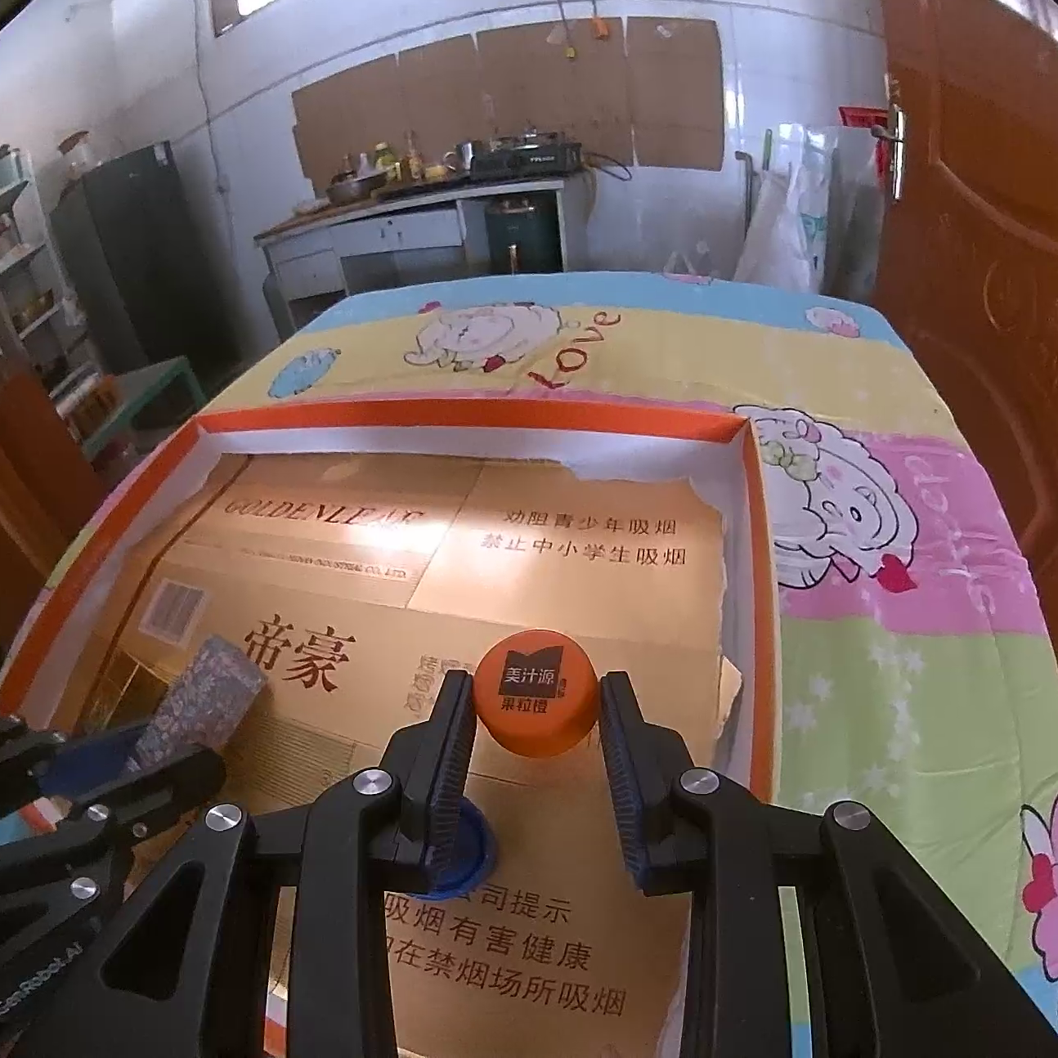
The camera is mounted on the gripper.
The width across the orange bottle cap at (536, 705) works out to 1in.
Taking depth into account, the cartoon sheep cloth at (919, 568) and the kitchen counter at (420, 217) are 67in apart.
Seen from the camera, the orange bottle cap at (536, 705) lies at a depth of 4in.
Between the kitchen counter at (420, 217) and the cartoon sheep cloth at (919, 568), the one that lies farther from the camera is the kitchen counter.
